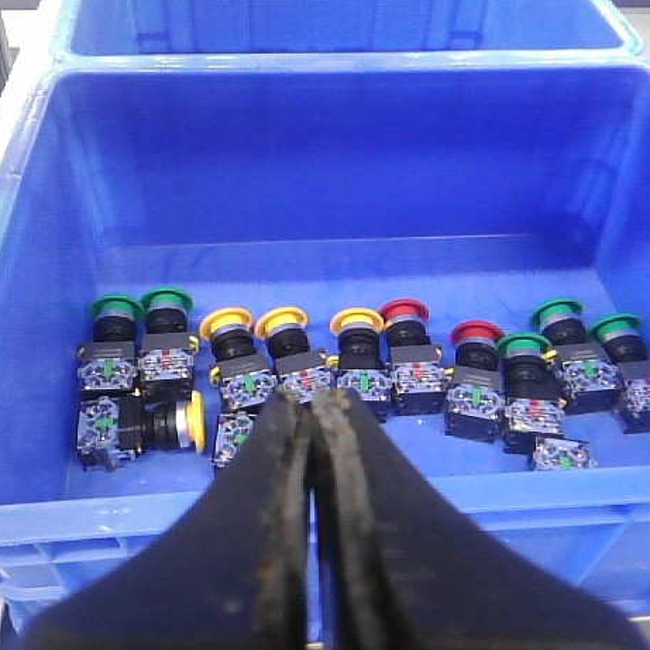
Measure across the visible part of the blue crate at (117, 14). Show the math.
Physical span ≈ 41.9 cm
Opposite edges: (61, 16), (616, 10)
Apparent span = √((616 - 61)² + (16 - 10)²) = 555 px
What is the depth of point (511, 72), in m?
0.478
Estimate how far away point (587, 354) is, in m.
0.471
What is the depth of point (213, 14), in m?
0.740
